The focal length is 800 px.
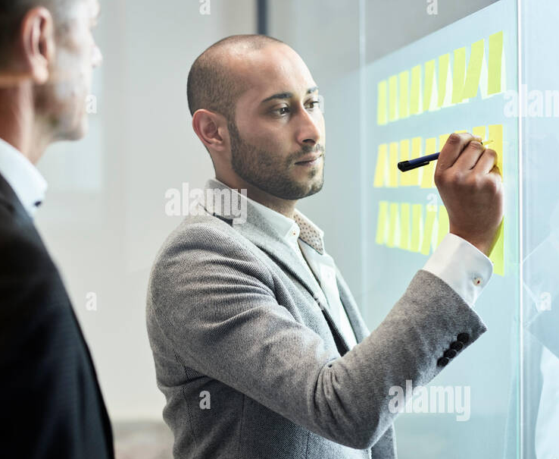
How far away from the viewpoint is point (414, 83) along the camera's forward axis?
158 centimetres

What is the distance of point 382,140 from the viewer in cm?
155

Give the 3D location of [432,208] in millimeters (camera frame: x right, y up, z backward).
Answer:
(290, 40, -1562)

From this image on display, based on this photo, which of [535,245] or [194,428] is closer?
[194,428]

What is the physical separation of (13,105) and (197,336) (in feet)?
1.64

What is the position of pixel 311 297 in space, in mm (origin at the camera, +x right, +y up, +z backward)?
(53, -114, -1339)

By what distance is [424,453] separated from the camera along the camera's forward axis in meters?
1.63

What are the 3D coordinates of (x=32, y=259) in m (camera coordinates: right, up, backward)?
(-0.41, -0.05, -1.29)

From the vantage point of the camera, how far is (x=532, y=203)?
1.63 meters

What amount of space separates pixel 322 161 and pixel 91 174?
1.38 ft

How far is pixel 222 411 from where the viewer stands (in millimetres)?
1295

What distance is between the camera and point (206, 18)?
1.45m

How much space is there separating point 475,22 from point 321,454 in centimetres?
87

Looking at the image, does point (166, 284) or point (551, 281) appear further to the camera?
point (551, 281)

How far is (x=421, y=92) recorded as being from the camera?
5.18ft

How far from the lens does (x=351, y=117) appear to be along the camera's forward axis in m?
1.51

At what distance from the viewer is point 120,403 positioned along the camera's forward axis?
4.74ft

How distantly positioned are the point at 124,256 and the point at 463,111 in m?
0.71

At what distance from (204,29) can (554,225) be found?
78 cm

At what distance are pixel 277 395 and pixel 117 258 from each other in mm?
429
